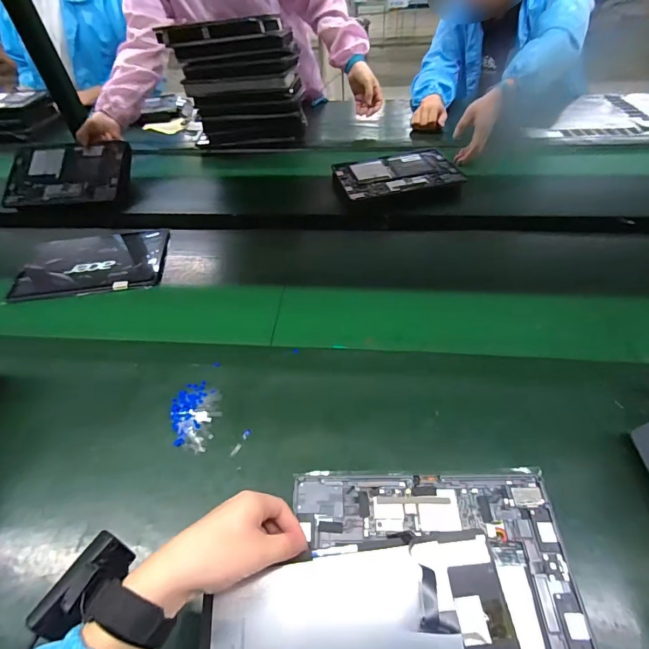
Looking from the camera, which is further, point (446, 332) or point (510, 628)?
point (446, 332)

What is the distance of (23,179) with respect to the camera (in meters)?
0.87

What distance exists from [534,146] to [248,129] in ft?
2.51

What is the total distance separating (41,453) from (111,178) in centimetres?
62.5

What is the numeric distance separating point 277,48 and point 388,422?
835 mm

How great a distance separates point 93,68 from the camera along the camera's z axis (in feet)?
4.38

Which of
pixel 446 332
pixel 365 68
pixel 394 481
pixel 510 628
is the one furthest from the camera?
pixel 365 68

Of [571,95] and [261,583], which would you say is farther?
[571,95]

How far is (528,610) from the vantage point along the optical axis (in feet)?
1.13

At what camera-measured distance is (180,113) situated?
119.6 centimetres

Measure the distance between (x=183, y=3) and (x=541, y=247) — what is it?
1.09m

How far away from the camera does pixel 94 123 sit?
0.93 m

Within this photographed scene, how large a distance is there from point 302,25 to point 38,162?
0.79m

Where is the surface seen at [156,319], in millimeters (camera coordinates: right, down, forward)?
(-260, -7, 613)

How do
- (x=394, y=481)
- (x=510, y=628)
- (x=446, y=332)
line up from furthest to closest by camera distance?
(x=446, y=332), (x=394, y=481), (x=510, y=628)

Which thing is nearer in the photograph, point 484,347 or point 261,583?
point 261,583

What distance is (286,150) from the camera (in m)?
1.05

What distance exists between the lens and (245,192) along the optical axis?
1062 mm

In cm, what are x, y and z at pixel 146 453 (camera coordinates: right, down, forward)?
(-21.5, 15.7, 48.2)

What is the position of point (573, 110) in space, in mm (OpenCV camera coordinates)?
(757, -649, 1209)

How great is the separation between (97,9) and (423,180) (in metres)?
1.22

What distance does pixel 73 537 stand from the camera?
0.43 m

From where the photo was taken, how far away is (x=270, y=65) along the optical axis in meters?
0.90
